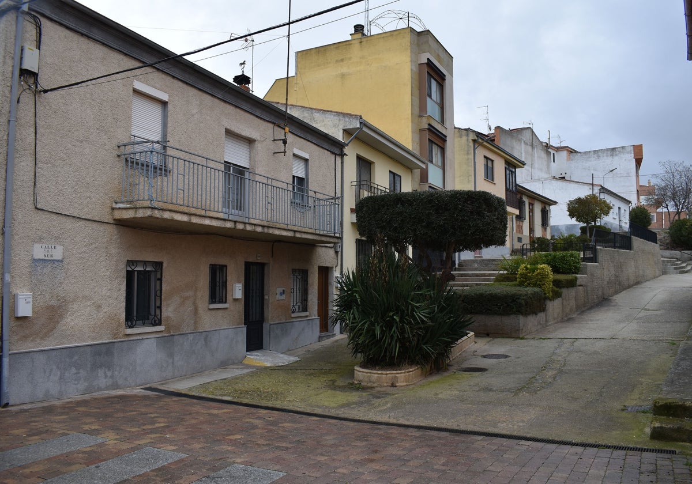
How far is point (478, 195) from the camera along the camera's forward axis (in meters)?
13.0

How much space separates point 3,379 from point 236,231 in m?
4.94

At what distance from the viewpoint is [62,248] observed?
28.1ft

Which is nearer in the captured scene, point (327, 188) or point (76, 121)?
point (76, 121)

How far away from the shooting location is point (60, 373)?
27.6 ft

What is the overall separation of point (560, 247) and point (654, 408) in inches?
668

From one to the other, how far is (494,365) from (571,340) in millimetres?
3074

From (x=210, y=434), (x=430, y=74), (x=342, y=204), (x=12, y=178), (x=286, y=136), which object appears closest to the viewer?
(x=210, y=434)

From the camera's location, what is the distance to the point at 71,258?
8727 mm

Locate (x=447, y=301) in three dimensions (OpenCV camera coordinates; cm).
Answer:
(204, 120, 1116)

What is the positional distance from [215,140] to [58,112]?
3.79 meters

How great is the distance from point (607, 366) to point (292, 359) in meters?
6.62

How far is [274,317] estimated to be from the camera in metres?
13.9

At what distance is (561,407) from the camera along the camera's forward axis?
766cm

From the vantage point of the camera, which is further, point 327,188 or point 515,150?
point 515,150

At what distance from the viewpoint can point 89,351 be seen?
8898mm

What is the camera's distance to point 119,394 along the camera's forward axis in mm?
8930

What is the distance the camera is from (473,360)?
1155cm

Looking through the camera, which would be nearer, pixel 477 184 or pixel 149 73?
pixel 149 73

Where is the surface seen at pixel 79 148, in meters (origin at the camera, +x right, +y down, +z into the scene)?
(-4.27, -1.50, 8.91)

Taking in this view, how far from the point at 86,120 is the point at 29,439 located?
203 inches

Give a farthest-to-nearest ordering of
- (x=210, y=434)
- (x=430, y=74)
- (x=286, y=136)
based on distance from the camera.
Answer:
1. (x=430, y=74)
2. (x=286, y=136)
3. (x=210, y=434)

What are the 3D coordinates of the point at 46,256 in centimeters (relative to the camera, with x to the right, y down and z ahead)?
(-448, 21, 834)
